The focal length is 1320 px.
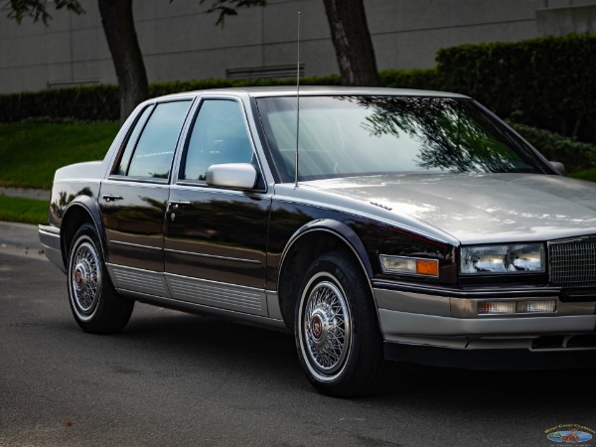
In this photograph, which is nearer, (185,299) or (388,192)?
(388,192)

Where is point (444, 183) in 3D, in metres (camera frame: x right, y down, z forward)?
(0.79, -0.22, 7.08)

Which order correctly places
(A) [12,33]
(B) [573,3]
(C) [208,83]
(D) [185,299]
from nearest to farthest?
1. (D) [185,299]
2. (B) [573,3]
3. (C) [208,83]
4. (A) [12,33]

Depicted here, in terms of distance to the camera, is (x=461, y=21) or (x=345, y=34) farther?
(x=461, y=21)

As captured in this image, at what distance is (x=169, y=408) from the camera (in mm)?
6668

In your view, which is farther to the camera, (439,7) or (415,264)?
(439,7)

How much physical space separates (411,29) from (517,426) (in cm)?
1994

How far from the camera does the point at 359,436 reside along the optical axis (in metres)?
5.96

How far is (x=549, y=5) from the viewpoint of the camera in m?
22.6

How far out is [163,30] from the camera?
1276 inches

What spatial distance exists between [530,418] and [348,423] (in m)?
0.88

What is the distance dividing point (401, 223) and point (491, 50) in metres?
13.9

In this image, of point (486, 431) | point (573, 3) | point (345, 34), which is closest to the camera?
point (486, 431)

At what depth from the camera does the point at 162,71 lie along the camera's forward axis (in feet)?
107

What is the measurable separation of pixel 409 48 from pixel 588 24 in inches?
204

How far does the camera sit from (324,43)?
27688 millimetres

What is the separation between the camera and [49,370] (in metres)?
7.85

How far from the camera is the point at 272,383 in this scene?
7.37 m

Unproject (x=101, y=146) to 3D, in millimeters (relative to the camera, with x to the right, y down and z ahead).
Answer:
(-4081, -1601, 27375)

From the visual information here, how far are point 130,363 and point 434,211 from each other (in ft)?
8.41

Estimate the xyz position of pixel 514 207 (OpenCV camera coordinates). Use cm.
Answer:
(107, -8, 652)

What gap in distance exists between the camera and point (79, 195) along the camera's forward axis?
31.4ft

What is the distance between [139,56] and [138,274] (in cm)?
1509
